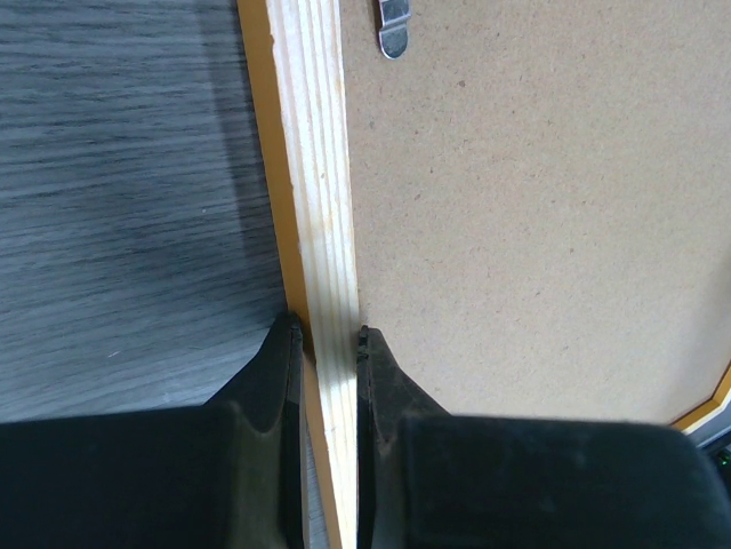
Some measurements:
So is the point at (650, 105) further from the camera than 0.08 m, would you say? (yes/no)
yes

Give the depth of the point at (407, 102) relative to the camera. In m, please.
Roughly 0.128 m from the viewpoint.

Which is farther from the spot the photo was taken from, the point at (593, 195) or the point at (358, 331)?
My answer is the point at (593, 195).

